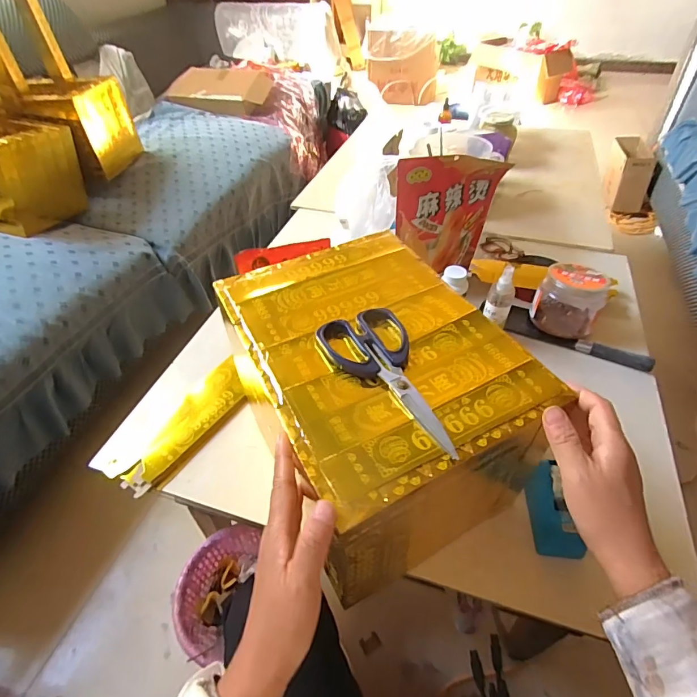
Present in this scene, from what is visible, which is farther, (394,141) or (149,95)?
(149,95)

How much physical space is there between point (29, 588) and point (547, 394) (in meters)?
1.234

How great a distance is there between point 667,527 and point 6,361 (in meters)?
1.229

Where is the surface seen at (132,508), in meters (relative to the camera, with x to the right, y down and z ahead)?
(-0.568, 0.421, 1.122)

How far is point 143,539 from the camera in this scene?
1047 millimetres

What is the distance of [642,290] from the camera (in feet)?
4.885

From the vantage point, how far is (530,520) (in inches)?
21.33

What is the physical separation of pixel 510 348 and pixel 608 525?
178 millimetres

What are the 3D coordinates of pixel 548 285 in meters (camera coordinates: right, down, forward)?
(0.352, -0.111, 0.751)

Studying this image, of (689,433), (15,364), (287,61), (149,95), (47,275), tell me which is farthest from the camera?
(287,61)

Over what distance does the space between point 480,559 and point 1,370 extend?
100.7 cm

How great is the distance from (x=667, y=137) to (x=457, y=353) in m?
2.150

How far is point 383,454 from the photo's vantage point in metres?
0.356

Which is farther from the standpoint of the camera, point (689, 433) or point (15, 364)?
point (689, 433)

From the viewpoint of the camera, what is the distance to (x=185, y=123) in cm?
167.7

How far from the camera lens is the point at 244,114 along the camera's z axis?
1.877 metres

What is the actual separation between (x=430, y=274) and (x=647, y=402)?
0.429 m

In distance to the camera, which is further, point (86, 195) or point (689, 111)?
point (689, 111)

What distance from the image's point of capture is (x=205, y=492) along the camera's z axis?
0.602m

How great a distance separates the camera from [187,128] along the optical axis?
1.642 metres

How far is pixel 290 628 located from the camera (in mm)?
289

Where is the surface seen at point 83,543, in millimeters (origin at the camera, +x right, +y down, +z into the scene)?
(-666, 491, 1071)

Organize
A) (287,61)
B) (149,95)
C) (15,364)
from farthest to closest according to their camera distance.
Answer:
(287,61)
(149,95)
(15,364)
